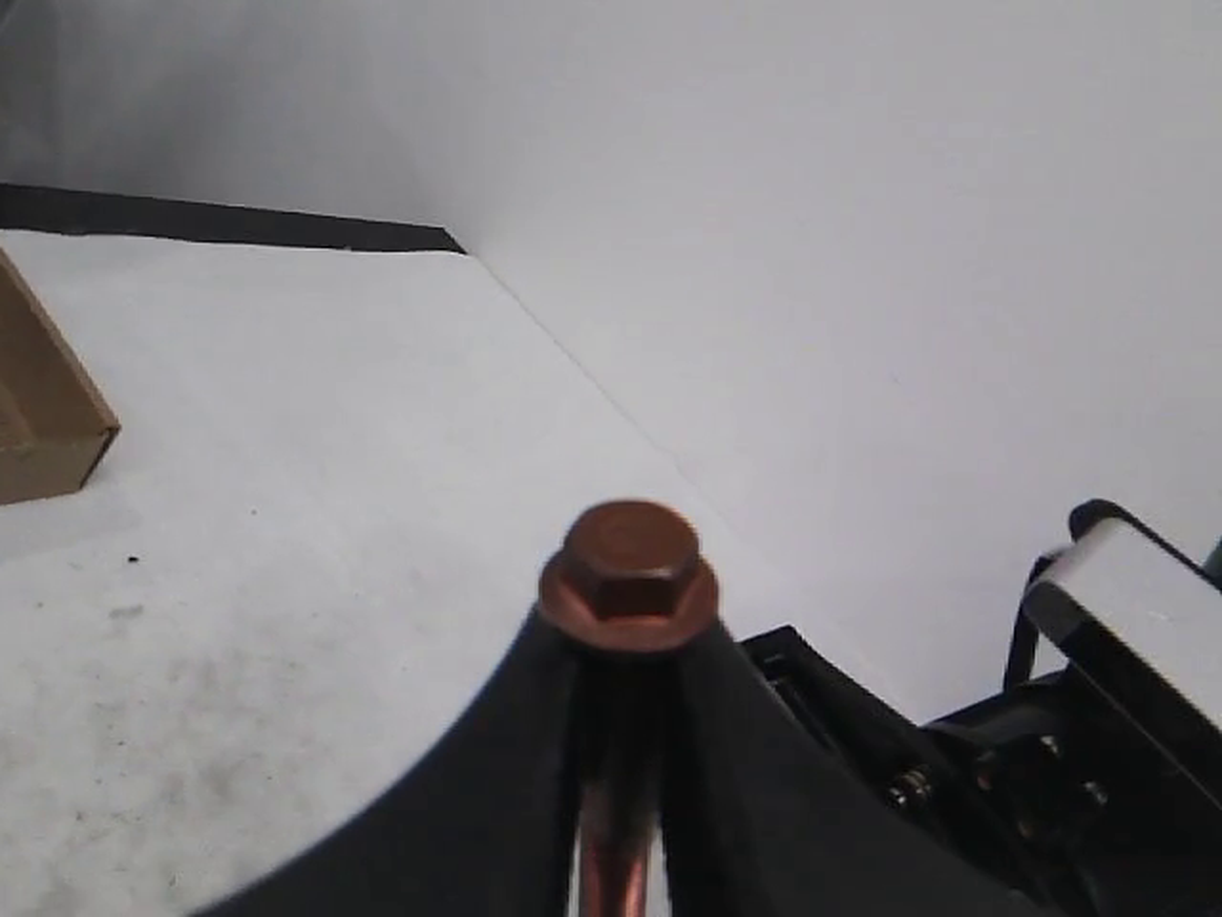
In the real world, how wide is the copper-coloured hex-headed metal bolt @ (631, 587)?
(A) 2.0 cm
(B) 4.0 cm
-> A
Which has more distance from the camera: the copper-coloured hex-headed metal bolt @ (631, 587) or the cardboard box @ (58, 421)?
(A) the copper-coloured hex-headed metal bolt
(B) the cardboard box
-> B
